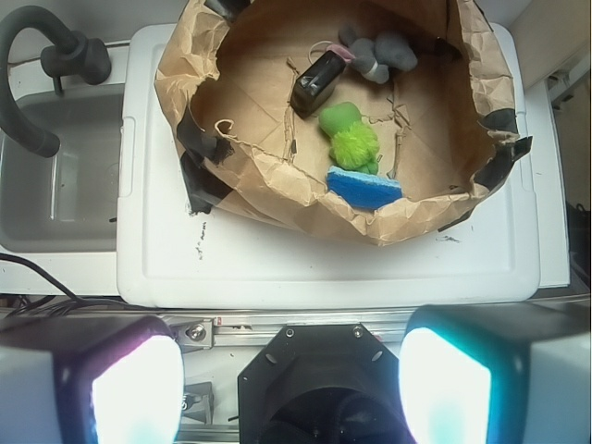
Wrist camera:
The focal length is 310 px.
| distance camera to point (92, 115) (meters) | 0.310 |
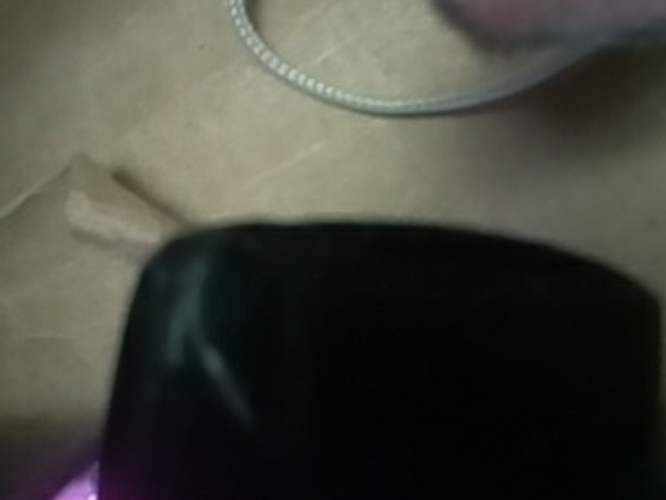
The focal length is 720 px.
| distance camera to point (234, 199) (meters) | 0.077 |
